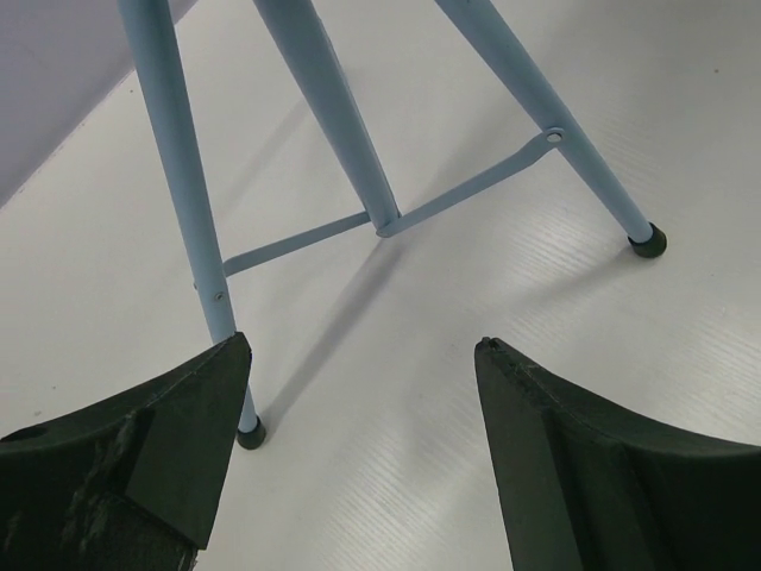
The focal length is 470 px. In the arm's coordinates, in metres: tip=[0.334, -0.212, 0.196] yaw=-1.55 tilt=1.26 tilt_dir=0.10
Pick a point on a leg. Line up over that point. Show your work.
Leg: pixel (149, 26)
Where the gripper would land: (432, 414)
Offset right in the picture ~ -0.048 m
Offset up in the picture ~ 0.081 m
Picture right, in the arm's axes = (cos(yaw), sin(yaw)) = (cos(-1.55), sin(-1.55)) = (0.021, -1.000)
Picture up, in the arm's axes = (-sin(yaw), cos(yaw)) = (1.000, 0.021)
Move = offset right * picture right + offset up * picture up = -0.048 * (0.021, -1.000) + 0.081 * (1.000, 0.021) = (0.080, 0.050) m
New position = tip + move = (0.334, -0.212) + (0.080, 0.050) = (0.414, -0.162) m
Distance to move = sqrt(0.080**2 + 0.050**2) = 0.094 m
Already lined up (within 0.02 m)? 0.094 >= 0.02, so no
